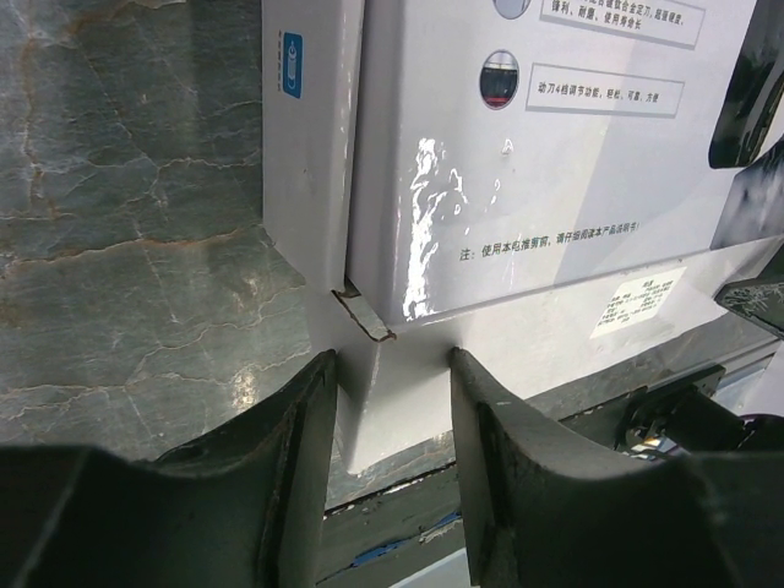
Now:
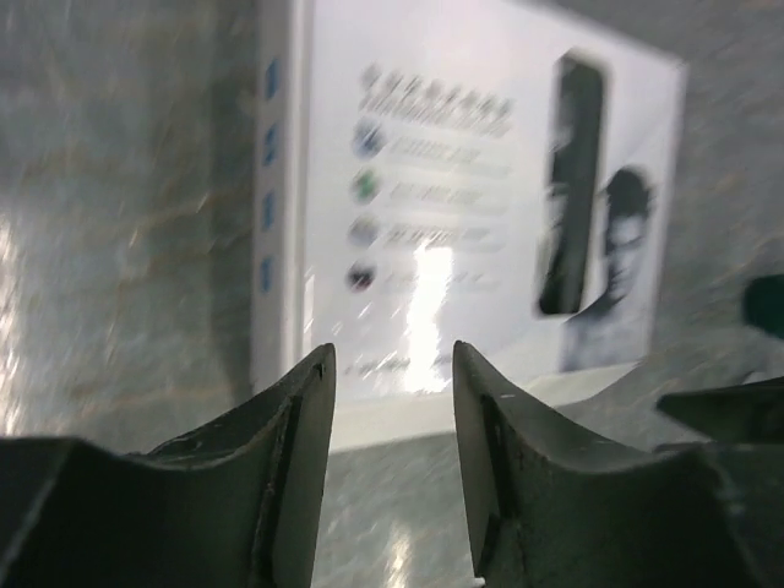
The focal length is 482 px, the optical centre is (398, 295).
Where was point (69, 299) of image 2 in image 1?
out of view
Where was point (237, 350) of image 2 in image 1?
[235, 184]
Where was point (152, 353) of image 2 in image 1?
[103, 183]
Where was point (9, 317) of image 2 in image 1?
out of view
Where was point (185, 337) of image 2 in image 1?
[154, 160]
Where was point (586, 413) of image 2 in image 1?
hidden
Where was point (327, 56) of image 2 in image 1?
out of view
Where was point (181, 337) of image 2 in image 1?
[148, 159]
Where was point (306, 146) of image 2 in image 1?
out of view
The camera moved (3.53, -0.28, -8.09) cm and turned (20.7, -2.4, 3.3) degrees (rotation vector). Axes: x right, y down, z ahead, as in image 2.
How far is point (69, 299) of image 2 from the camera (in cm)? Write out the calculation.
Same point in image 1: out of view, so can't triangulate
Depth by eye ≈ 21.3 cm
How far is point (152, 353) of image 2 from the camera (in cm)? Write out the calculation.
Same point in image 1: (103, 183)
Lens distortion: small
With the camera's turn undone = (103, 183) rotated by (-20.7, 2.4, -3.3) degrees = (132, 376)
Shift in y = 376 - 353 = 23 px
Pixels from centre = 376 - 295 = 81 px
Depth = (focal length * move down - pixels from centre * move ahead) / shift = (482 * (-0.28) - 81 * (-8.09)) / 23 = (-134.96 - (-655.29)) / 23 = 520.33 / 23 = 22.6 cm
